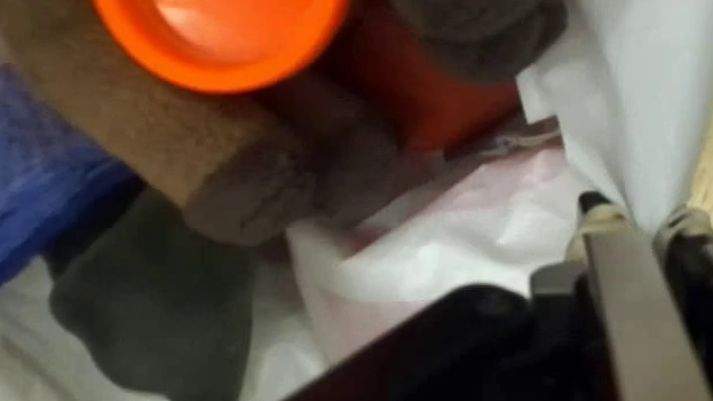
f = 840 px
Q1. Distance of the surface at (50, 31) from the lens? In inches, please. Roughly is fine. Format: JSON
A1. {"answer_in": 7}

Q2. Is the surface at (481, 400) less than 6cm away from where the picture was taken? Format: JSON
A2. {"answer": false}

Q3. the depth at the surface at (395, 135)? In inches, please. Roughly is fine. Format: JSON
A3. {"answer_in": 8}

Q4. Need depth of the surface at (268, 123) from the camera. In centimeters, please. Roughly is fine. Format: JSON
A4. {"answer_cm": 18}

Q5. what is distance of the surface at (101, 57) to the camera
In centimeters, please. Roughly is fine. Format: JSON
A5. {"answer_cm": 17}

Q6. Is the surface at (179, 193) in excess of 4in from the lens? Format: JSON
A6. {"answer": true}

